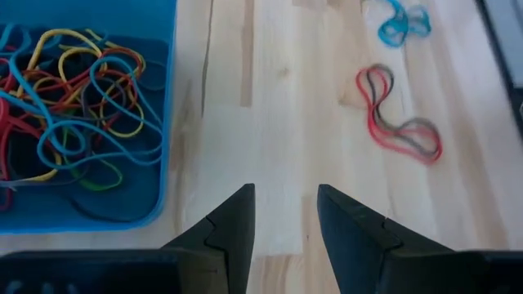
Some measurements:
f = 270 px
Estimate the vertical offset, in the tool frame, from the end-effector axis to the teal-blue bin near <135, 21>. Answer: Offset is 3.2 inches up.
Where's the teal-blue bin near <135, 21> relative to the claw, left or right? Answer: left
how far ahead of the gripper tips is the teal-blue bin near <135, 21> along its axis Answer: 6.3 inches more.
